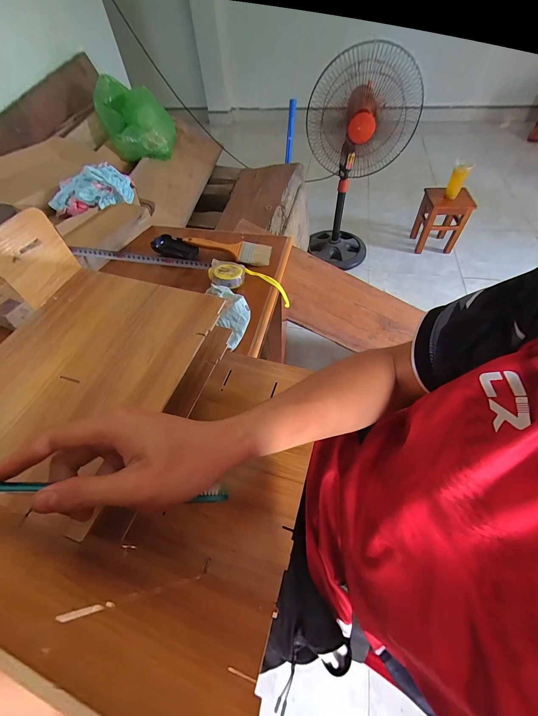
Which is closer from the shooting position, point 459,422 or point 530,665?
point 530,665

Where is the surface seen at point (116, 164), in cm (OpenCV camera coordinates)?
(-63.5, -80.8, 120.1)

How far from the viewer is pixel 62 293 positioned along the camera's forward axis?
38.7 cm

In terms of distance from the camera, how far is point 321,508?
396 mm

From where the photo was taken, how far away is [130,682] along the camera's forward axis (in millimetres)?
89

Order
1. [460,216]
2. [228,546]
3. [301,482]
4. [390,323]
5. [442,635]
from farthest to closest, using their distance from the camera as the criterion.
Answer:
[460,216] → [390,323] → [301,482] → [228,546] → [442,635]

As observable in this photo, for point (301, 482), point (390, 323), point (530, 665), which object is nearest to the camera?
point (530, 665)

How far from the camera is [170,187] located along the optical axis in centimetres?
120.4

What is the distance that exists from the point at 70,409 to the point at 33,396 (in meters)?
0.05

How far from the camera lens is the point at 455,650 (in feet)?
0.71

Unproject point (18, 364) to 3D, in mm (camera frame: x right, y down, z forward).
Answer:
(-274, 7, 315)

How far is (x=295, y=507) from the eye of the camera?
337mm

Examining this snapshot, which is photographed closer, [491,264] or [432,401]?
[432,401]

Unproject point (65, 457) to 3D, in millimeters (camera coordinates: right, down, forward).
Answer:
(-147, 72, 207)

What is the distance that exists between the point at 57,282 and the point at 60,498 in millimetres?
327

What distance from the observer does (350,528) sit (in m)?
0.33

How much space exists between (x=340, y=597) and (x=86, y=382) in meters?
0.40

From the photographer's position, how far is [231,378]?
17.64 inches

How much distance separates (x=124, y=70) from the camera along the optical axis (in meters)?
1.37

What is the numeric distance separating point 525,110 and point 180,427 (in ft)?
8.16

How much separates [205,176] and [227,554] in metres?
1.49

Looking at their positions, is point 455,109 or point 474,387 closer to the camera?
point 474,387

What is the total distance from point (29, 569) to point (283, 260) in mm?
633
